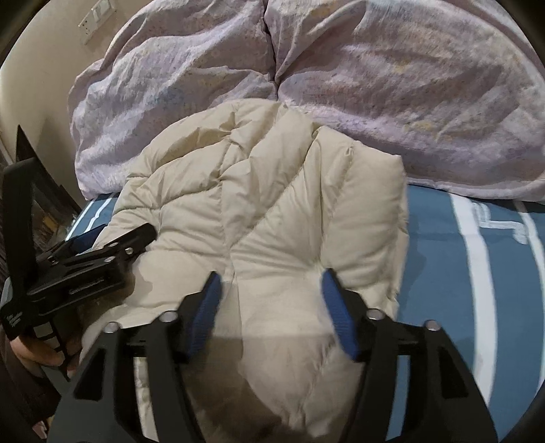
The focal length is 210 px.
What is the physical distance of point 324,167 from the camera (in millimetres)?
120

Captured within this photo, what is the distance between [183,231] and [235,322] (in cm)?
7.2

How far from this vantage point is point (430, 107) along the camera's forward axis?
138mm

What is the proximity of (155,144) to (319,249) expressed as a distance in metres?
0.182

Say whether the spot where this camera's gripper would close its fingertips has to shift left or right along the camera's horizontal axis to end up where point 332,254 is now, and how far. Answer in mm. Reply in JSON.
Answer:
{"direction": "right", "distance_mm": 33}

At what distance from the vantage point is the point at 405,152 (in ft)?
0.585

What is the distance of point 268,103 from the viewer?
0.152m

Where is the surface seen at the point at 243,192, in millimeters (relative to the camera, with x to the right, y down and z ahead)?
(-18, -17, 127)

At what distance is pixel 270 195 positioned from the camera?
0.417 feet

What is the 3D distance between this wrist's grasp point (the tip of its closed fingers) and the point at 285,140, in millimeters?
89

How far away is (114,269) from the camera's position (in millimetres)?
103

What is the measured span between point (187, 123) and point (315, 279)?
17.0cm

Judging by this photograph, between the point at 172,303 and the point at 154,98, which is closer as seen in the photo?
the point at 172,303

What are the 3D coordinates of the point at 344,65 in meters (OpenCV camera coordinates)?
(0.074, -0.158, 0.161)

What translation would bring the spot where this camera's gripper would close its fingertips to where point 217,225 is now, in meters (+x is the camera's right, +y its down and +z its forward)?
(-0.037, -0.033, 0.004)

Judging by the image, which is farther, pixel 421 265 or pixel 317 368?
pixel 421 265

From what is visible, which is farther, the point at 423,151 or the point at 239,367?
the point at 423,151

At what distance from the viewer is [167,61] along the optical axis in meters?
0.204

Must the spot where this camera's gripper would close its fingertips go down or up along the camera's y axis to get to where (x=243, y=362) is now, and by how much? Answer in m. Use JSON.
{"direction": "down", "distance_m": 0.037}

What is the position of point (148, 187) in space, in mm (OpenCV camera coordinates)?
(-115, -30, 168)

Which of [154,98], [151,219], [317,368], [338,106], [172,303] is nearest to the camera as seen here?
[317,368]

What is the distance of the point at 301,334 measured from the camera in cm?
9.2

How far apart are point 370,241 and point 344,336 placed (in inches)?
2.12

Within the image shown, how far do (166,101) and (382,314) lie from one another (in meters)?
0.338

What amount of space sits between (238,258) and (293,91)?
207mm

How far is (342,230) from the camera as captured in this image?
0.364ft

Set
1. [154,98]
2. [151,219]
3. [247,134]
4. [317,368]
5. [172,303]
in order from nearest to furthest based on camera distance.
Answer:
1. [317,368]
2. [172,303]
3. [247,134]
4. [151,219]
5. [154,98]
